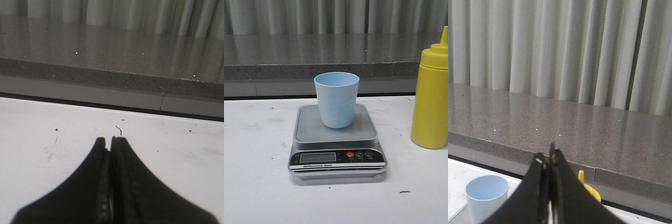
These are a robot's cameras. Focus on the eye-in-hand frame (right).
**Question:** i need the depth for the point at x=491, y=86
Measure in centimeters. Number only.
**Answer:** 138.5

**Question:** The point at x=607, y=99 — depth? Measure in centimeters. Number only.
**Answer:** 118.1

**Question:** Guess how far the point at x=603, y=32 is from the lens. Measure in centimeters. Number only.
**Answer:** 107.5

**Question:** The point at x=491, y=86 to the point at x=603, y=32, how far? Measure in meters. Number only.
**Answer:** 0.728

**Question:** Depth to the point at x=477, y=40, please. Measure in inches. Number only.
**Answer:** 51.9

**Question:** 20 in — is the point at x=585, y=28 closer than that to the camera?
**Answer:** No

